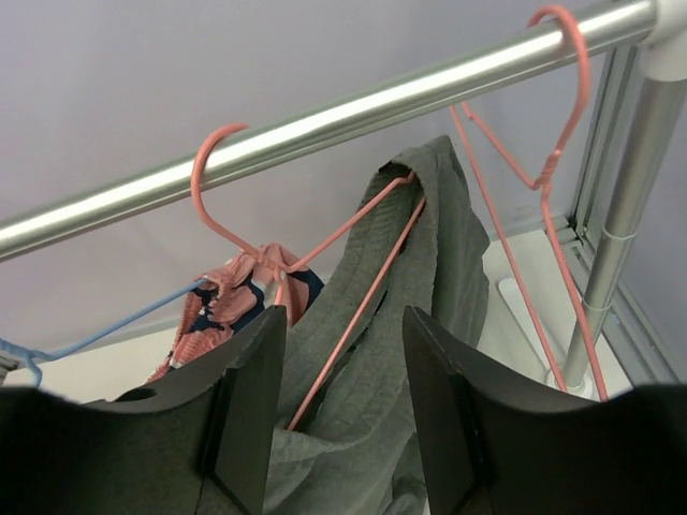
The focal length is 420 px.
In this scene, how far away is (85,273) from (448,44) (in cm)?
66.1

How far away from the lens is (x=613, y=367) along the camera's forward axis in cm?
58.1

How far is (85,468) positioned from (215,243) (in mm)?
681

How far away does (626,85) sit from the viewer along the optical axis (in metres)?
0.536

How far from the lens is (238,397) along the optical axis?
84 mm

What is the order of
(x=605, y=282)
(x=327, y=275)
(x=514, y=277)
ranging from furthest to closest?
1. (x=327, y=275)
2. (x=514, y=277)
3. (x=605, y=282)

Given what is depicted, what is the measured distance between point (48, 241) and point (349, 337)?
23.5cm

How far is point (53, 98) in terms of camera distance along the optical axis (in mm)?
476

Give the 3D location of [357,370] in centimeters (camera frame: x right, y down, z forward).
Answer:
(0.9, 9.5, 36.8)

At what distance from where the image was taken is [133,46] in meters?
0.447

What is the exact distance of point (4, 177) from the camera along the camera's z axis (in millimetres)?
545

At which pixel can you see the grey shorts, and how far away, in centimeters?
(428, 279), 35.1 centimeters

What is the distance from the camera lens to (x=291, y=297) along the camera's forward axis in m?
0.446

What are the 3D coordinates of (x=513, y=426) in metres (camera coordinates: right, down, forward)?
(0.021, 0.021, 0.053)

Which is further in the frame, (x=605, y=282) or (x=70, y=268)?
(x=70, y=268)

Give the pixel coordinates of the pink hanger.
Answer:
(194, 177)

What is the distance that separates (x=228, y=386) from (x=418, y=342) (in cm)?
6.0

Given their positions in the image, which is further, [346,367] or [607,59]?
[607,59]

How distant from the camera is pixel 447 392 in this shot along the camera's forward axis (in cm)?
8.6
